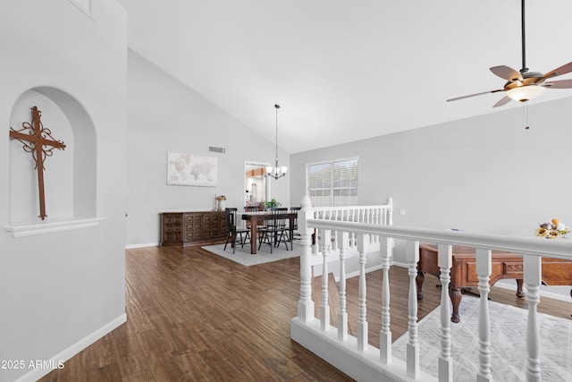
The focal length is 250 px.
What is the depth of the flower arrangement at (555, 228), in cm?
272.0
